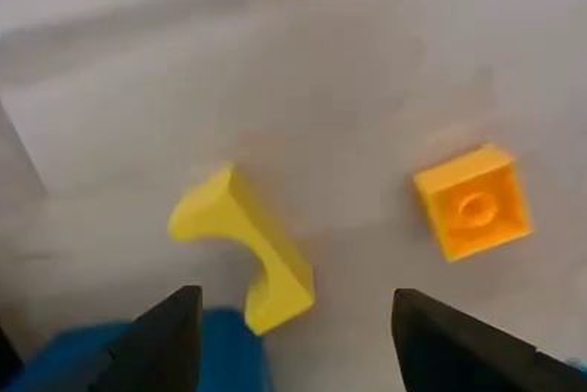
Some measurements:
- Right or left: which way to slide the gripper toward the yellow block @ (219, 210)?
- Left.
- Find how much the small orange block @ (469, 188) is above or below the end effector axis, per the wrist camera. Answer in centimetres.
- Up by 0.9cm.
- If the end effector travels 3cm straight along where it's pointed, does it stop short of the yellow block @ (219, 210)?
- Yes.
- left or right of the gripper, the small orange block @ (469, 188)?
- Right.
